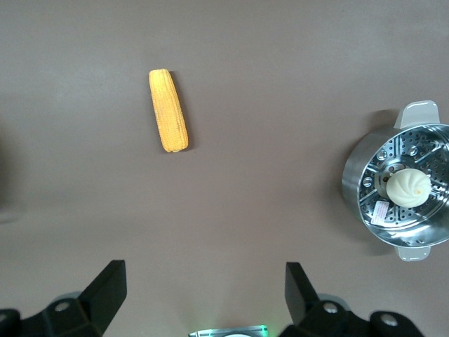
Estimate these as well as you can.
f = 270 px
Which direction, left or right, aligns the end effector with the knobbly yellow corn?
Answer:
left
Report the distance the knobbly yellow corn lies ahead of the fingertips along the gripper's heading. Report lengths in cm. Leave out the unit.
Answer:
35.6
Up or down, and how much, to bring the fingers in line with the knobbly yellow corn in the wrist camera picture (cm)?
Answer:
up 10.7
